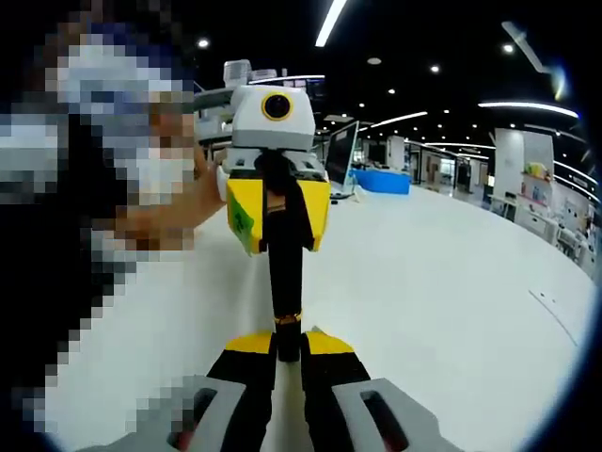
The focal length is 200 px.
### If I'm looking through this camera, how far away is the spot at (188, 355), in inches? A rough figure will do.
4

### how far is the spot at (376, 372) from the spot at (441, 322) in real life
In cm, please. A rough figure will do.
9

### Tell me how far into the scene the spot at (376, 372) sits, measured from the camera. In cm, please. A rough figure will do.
10

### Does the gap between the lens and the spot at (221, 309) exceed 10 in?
no

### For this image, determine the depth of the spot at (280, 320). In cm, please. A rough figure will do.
10

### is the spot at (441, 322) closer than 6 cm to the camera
no

